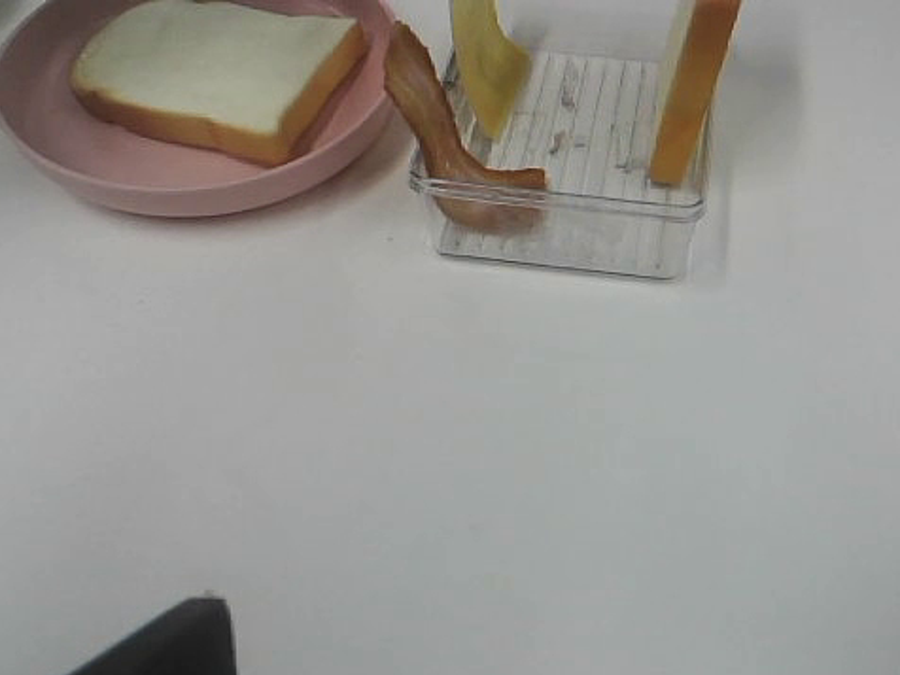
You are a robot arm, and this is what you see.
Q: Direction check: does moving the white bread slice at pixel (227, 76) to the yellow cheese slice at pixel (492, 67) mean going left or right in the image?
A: Right.
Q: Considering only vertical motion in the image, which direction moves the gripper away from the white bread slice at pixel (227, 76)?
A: Down.
